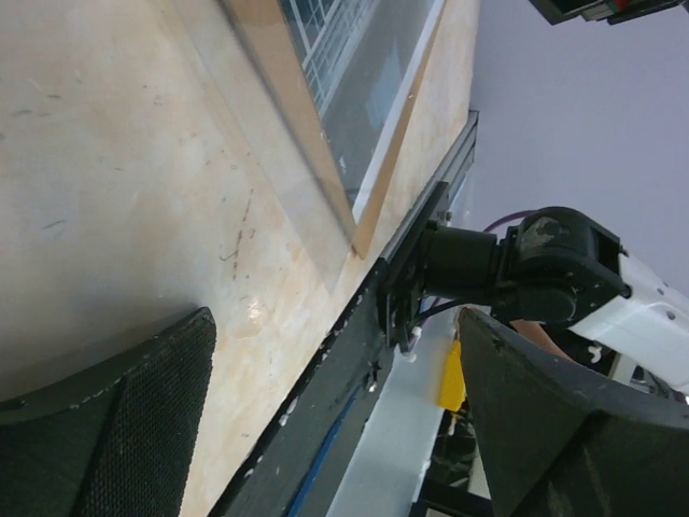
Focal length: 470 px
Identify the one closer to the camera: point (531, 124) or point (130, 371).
Point (130, 371)
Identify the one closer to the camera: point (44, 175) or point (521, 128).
Point (44, 175)
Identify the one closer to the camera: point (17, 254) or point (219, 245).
Point (17, 254)
